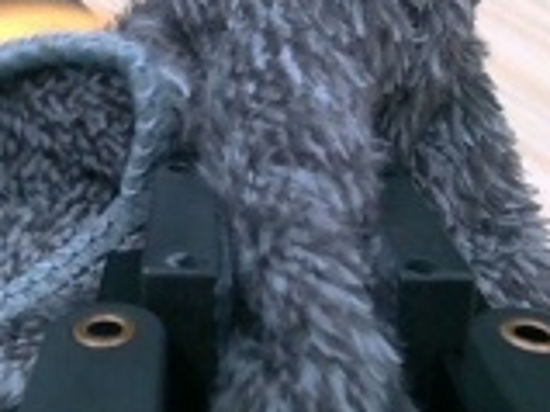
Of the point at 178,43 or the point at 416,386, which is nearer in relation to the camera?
the point at 416,386

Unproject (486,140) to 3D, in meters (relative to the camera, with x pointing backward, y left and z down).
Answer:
(-0.110, -0.030, -0.010)

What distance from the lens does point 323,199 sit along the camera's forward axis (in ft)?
0.266

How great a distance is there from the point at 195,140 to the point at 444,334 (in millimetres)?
36

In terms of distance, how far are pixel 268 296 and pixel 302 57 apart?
1.17 inches

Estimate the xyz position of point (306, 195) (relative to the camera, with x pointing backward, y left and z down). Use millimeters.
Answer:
(-81, -3, -1)

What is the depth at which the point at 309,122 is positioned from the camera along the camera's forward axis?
0.279ft

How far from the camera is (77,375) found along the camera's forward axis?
63 millimetres

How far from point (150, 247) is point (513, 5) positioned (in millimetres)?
313

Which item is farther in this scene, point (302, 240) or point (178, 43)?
point (178, 43)

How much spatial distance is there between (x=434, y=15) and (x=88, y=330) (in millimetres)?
60

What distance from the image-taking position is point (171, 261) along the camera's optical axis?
7.4cm

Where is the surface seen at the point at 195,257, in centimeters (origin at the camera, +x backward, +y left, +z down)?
(-7.5, 0.8, 0.5)

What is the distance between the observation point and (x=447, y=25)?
99mm

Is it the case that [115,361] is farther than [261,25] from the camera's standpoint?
No

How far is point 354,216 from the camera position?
0.267 ft

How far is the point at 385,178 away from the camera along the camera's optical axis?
93mm

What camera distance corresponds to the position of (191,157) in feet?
0.300

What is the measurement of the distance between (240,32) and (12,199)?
0.042 meters

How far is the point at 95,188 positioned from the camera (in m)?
0.105
